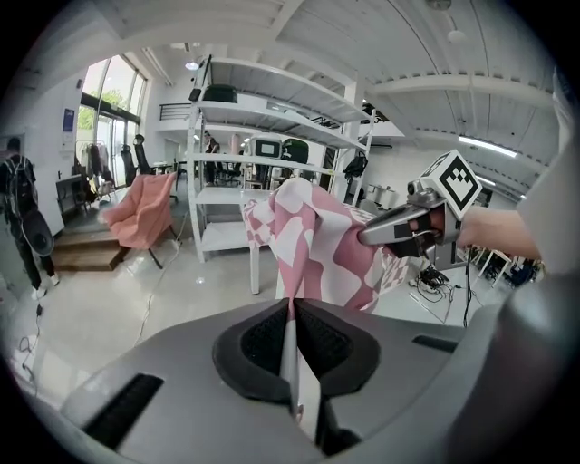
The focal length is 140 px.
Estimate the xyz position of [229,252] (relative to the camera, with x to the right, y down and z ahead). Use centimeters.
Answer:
(-71.2, 25.0, 149.9)

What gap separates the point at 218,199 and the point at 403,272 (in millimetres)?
1509

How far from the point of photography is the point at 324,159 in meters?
4.018

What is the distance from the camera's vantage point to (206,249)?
4.062ft

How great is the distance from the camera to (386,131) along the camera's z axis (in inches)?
123.16

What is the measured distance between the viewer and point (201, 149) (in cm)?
123.7

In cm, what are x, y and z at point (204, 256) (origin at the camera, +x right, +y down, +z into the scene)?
(-90.5, 27.2, 127.7)

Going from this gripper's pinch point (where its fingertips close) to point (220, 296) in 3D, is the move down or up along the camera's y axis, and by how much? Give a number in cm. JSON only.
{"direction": "down", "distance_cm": 48.2}

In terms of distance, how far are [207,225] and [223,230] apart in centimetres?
27.1

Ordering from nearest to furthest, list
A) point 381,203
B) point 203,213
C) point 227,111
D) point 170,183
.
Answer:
point 227,111, point 170,183, point 203,213, point 381,203

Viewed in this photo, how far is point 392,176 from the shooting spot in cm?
409.4

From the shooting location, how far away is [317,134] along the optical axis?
1.414m

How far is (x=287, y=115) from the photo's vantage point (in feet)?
3.259

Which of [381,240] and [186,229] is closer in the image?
[381,240]

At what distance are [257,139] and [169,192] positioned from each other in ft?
3.567

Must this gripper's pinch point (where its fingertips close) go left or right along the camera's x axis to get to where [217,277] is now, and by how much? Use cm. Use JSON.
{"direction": "left", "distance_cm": 69.2}

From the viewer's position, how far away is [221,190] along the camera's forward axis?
1.426 meters

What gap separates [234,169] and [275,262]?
3.930 meters

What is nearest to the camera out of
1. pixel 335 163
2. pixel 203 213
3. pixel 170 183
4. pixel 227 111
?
pixel 227 111

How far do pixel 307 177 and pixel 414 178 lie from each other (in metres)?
3.941

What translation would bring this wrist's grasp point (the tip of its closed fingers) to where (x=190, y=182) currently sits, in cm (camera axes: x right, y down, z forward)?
(-81.4, -44.3, 81.2)

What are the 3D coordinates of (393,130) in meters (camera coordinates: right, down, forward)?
(3.038, -2.996, 2.926)

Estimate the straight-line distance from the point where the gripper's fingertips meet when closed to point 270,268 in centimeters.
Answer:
134.5

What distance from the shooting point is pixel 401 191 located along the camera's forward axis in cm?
394.6

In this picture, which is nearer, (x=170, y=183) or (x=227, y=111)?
(x=227, y=111)

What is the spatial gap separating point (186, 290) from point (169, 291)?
149mm

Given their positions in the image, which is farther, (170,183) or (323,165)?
(323,165)
